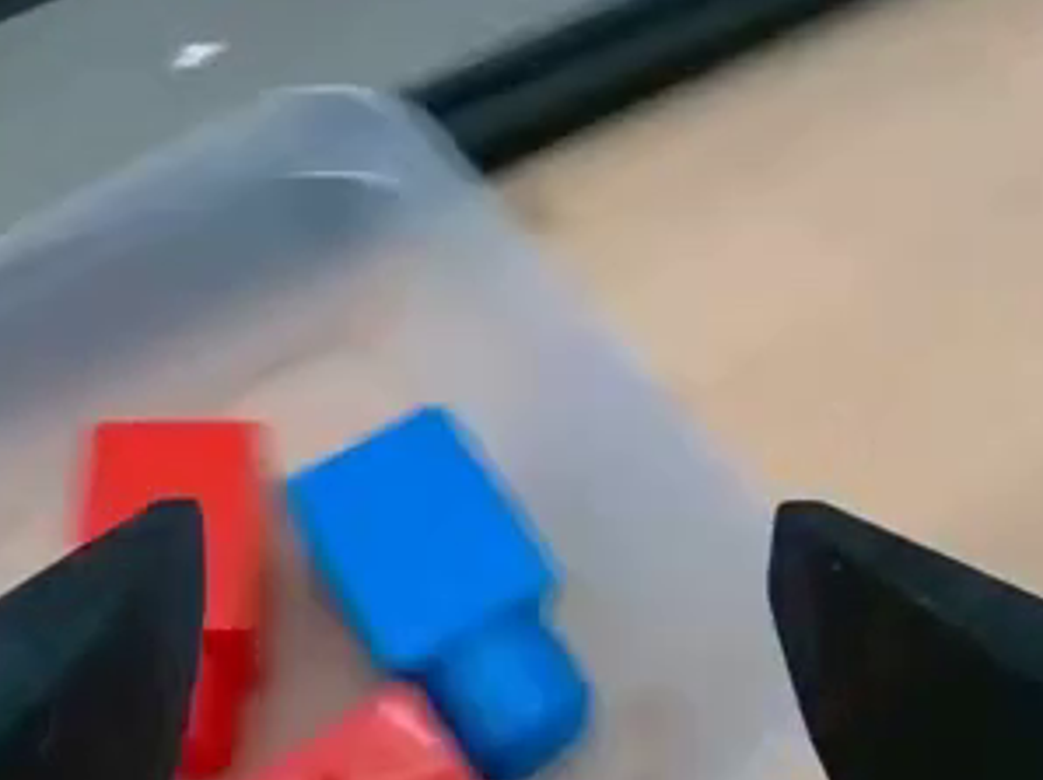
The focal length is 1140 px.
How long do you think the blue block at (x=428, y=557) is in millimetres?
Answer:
58 mm
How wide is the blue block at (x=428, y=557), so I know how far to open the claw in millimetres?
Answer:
31 mm
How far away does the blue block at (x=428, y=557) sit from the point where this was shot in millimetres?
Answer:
180 mm
